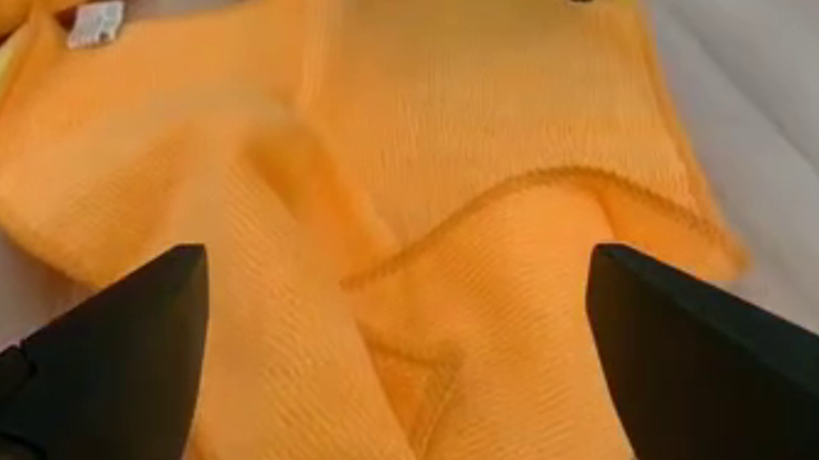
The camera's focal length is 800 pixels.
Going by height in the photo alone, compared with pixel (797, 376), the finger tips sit higher.
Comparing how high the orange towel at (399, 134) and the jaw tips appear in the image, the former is higher.
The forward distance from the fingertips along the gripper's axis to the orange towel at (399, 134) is 17.3 centimetres.
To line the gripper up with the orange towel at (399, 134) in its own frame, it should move 1.0 centimetres right and 4.3 centimetres down.
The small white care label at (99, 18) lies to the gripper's left.
